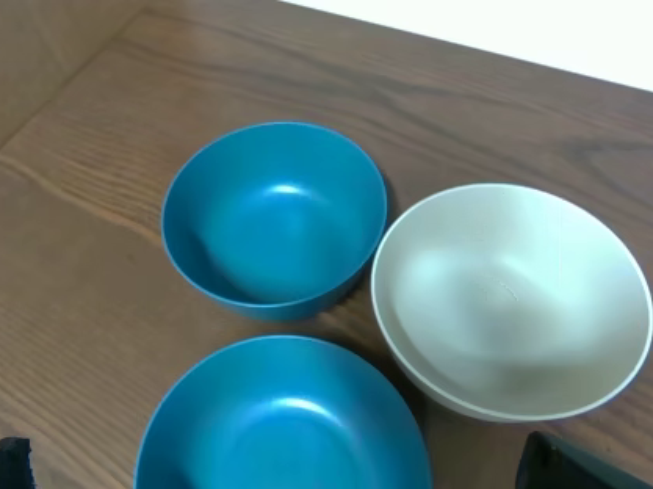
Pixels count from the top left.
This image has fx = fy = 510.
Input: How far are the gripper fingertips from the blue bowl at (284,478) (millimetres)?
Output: From the end effector fingertips to the blue bowl at (284,478) it is 262 mm.
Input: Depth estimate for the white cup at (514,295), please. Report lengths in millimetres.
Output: Relative to the camera, the white cup at (514,295) sits at a depth of 386 mm.
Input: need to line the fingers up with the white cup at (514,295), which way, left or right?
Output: Relative to the end effector, the white cup at (514,295) falls on the right.
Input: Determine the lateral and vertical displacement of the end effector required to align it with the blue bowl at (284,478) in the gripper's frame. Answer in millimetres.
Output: The alignment correction needed for the blue bowl at (284,478) in the gripper's frame is 13 mm right and 194 mm down.
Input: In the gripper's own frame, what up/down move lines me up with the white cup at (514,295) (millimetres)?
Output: The up/down offset of the white cup at (514,295) from the tool axis, in the gripper's frame, is 106 mm down.
